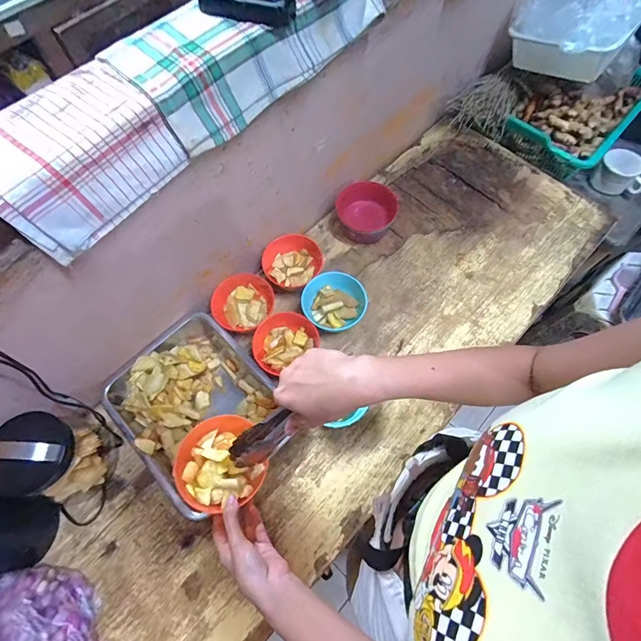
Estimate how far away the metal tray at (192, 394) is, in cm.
61.9
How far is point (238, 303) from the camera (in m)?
0.67
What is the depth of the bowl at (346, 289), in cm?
68.8
